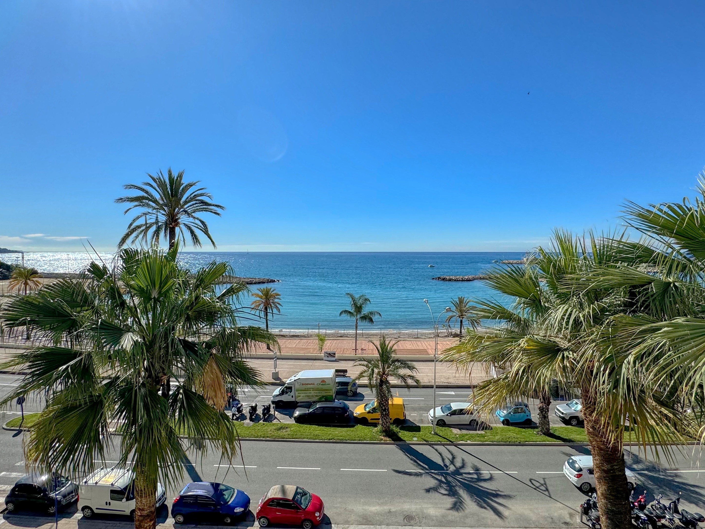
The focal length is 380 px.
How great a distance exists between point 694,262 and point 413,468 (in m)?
14.3

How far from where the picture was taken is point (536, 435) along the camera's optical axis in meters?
19.1

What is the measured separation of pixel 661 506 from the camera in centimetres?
1217

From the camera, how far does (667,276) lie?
502 cm

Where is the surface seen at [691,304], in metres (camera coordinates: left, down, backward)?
(-4.36, 0.52, -4.77)

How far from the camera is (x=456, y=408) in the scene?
21.1 meters

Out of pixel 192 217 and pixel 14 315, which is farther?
pixel 192 217

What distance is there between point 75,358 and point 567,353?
760 centimetres

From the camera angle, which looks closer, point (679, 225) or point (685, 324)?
point (685, 324)

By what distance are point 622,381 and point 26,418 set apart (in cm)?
2699

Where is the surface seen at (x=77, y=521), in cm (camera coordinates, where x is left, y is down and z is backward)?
(909, 853, -1283)

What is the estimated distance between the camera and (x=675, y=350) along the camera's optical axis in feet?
13.0

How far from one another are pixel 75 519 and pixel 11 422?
37.9 feet

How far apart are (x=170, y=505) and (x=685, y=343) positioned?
1611cm

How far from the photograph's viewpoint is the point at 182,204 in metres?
17.5

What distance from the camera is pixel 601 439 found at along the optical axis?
647 cm

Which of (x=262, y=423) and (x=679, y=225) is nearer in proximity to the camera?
(x=679, y=225)

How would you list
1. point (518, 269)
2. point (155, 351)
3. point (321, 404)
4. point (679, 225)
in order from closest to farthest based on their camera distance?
point (679, 225), point (155, 351), point (518, 269), point (321, 404)

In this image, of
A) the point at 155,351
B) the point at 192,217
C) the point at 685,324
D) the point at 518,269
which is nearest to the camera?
the point at 685,324

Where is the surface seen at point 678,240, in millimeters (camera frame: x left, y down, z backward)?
(-4286, -304, -4887)

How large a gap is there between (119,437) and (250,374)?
17981 mm

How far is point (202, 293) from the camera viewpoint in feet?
21.8

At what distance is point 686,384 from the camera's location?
15.3ft
